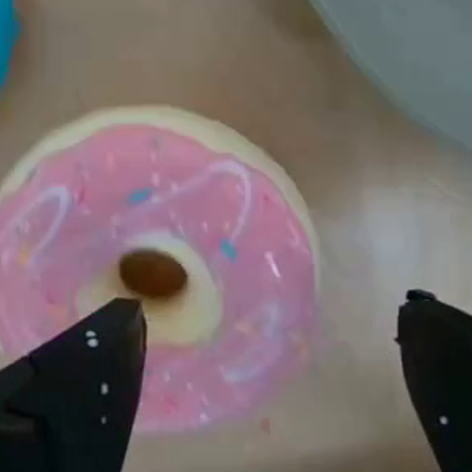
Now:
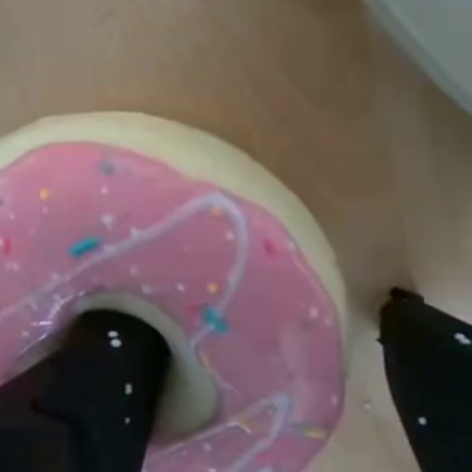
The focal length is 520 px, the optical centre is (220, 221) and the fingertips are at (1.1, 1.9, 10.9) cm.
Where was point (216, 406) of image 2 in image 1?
[223, 316]
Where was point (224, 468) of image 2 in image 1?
[230, 364]
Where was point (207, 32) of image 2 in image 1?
[214, 48]
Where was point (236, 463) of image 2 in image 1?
[239, 359]
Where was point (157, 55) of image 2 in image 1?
[177, 66]
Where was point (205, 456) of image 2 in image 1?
[215, 356]
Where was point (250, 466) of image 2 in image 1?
[249, 362]
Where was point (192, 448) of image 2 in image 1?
[205, 351]
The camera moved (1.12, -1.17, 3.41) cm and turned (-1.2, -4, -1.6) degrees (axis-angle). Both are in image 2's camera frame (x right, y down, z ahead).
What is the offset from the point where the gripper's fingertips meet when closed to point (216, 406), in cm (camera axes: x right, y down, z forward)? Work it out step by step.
Match in image 1: (223, 316)
Lens distortion: small
Corrected for the turn = (223, 316) rotated by (1.2, 4, 1.6) degrees = (257, 306)
Disparity in y = 306 - 406 = -100 px
Pixels from centre = 306 - 221 = 85 px
Depth = (focal length · move down - pixels from centre · move ahead) / disparity = (520 · (-1.17) - 85 · 3.41) / (-100) = (-608.4 - 289.85) / (-100) = -898.25 / (-100) = 9.0 cm
Right of the camera = (x - centre x) · depth / focal length = (216 - 220) · 9.0 / 520 = -0.1 cm
Down from the camera = (y - centre y) · depth / focal length = (406 - 221) · 9.0 / 520 = 3.2 cm
From the fingertips = (right, down, depth) - fingertips = (-0.1, 3.2, 9.0) - (1.1, 1.9, 10.9) = (-1.2, 1.3, -1.9) cm
Between the fingers? yes
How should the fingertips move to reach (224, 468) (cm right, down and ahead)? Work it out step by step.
Match in image 1: (230, 364)
Lens distortion: small
Corrected for the turn = (230, 364) rotated by (1.2, 4, 1.6) degrees = (262, 354)
Disparity in y = 354 - 468 = -114 px
Pixels from centre = 354 - 221 = 133 px
Depth = (focal length · move down - pixels from centre · move ahead) / disparity = (520 · (-1.17) - 133 · 3.41) / (-114) = (-608.4 - 453.53) / (-114) = -1061.93 / (-114) = 9.3 cm
Right of the camera = (x - centre x) · depth / focal length = (224 - 220) · 9.3 / 520 = 0.1 cm
Down from the camera = (y - centre y) · depth / focal length = (468 - 221) · 9.3 / 520 = 4.4 cm
From the fingertips = (right, down, depth) - fingertips = (0.1, 4.4, 9.3) - (1.1, 1.9, 10.9) = (-1.0, 2.5, -1.6) cm
Between the fingers? no
